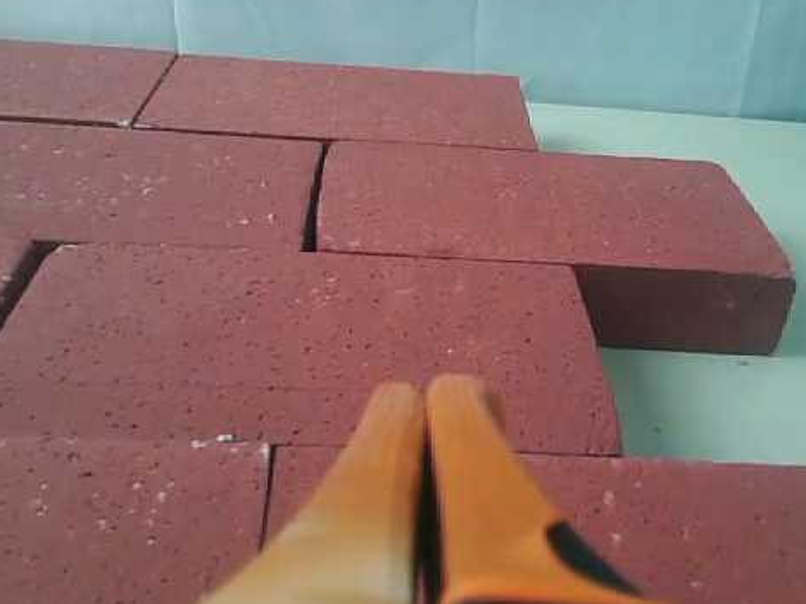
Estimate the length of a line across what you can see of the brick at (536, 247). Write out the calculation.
Actual span ~ 22.7 cm
Endpoints: (318, 235), (787, 261)
Apparent span = sqrt((787 - 318)**2 + (261 - 235)**2) = 470 px
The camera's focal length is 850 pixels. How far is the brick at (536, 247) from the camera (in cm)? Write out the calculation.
Depth = focal length * actual span / apparent span = 850 * 22.7 / 470 = 41.1 cm
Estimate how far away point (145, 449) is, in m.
0.275
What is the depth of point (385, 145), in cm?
47.4
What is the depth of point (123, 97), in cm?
50.4
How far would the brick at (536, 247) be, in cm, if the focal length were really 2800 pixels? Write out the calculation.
Depth = focal length * actual span / apparent span = 2800 * 22.7 / 470 = 135.2 cm
